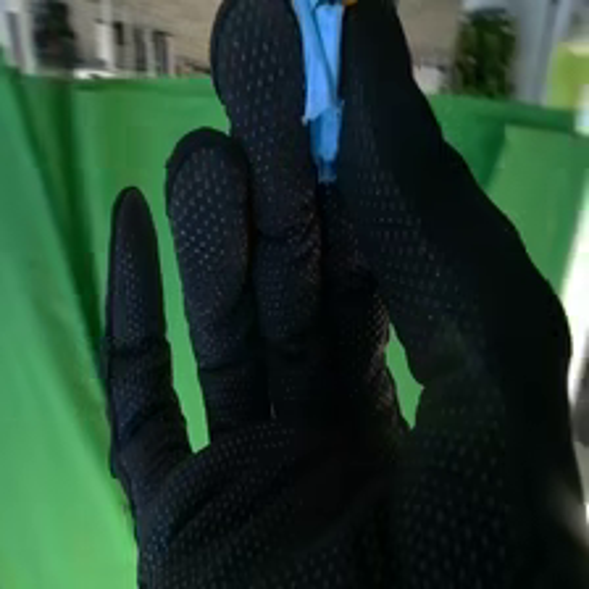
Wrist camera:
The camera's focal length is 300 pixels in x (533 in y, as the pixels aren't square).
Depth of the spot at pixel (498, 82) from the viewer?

2.568 meters

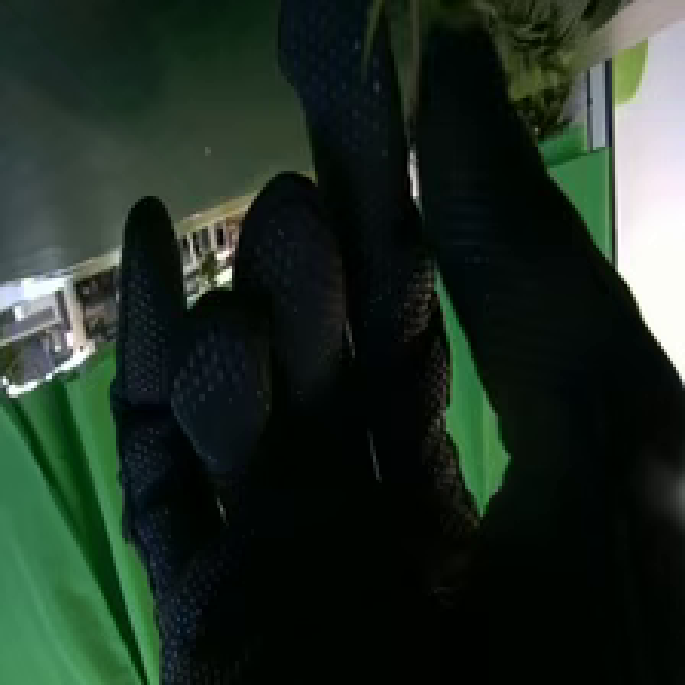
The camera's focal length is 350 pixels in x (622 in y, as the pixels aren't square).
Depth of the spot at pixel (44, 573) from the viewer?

0.873 meters

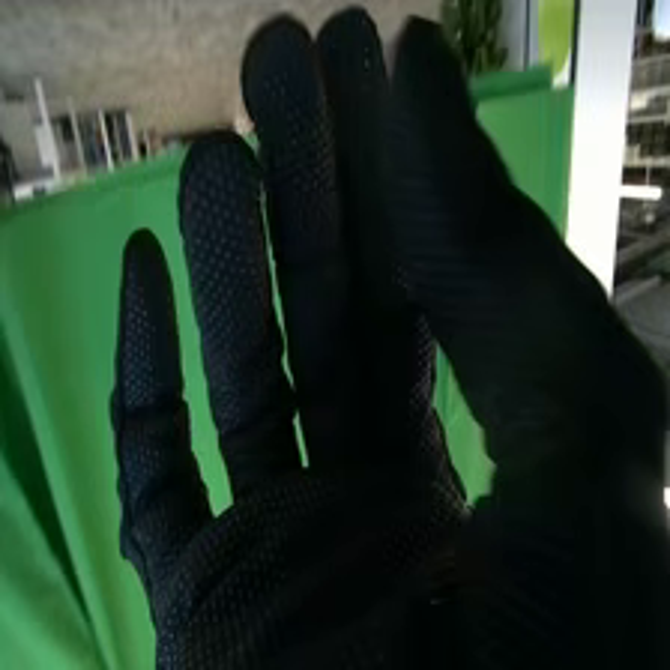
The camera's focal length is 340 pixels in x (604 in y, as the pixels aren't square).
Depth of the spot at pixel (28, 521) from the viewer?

0.756 meters

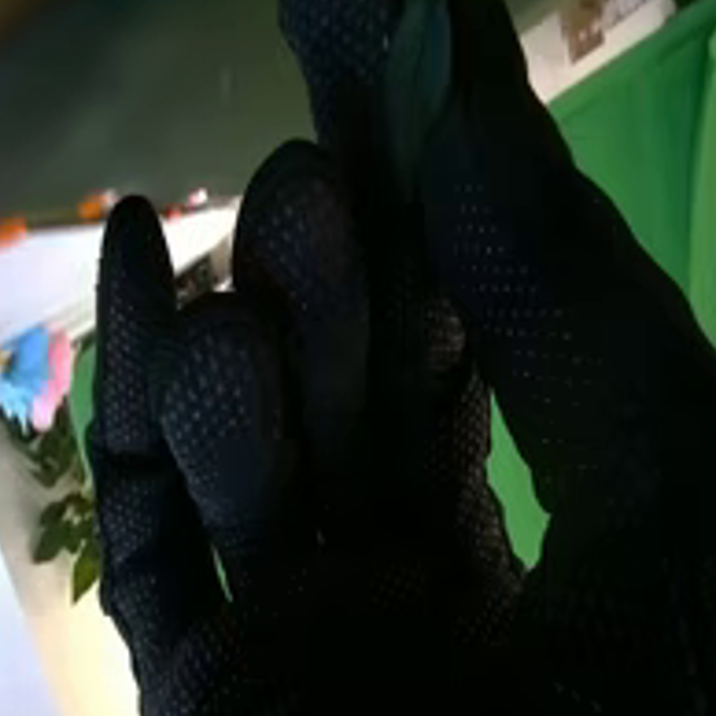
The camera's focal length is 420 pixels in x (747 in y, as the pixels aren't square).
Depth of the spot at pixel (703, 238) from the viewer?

0.903 meters

